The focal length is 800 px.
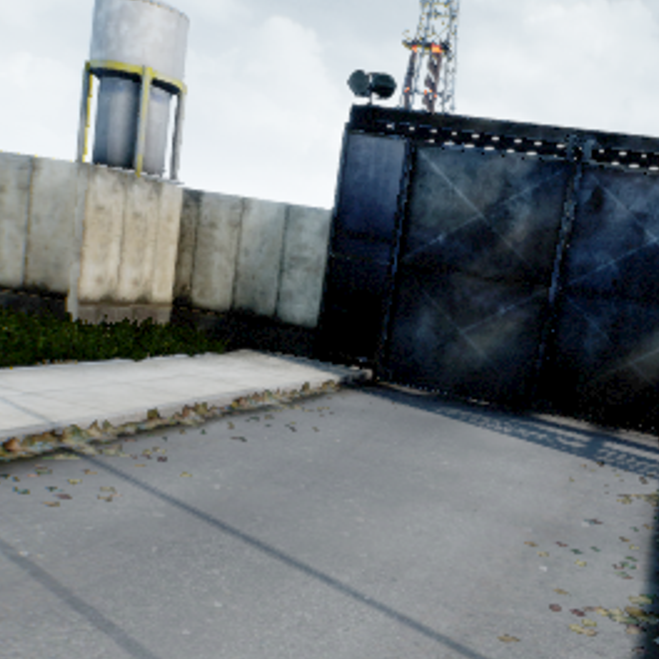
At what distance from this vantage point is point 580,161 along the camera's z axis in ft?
56.8

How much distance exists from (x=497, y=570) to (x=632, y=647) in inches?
65.9

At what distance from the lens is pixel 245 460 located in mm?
10391

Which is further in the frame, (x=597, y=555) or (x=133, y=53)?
(x=133, y=53)

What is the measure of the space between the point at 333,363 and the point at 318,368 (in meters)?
1.32

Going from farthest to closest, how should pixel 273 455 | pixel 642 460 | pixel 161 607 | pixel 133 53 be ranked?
pixel 133 53
pixel 642 460
pixel 273 455
pixel 161 607

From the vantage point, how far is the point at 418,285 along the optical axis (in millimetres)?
18926

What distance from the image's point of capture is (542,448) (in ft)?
44.6

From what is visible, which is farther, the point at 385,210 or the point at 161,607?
the point at 385,210

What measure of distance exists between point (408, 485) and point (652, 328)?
9.16 metres

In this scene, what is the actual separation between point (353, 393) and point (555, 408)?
4.69 m

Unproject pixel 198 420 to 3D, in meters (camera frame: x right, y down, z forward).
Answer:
(-1.87, 1.41, 12.39)

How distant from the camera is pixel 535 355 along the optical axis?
17781mm

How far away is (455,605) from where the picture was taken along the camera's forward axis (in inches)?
254

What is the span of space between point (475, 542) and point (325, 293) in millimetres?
12211

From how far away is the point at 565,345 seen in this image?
17472 millimetres

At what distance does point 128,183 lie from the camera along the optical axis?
64.3 feet

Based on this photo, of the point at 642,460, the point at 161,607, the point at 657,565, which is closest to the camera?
the point at 161,607

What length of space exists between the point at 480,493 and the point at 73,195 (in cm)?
1222

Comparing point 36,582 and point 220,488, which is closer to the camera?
point 36,582

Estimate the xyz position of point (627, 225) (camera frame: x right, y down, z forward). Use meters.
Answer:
(6.53, -2.25, 16.83)

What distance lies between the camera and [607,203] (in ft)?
55.9

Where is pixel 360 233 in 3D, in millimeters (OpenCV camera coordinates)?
(870, -2224, 19411)
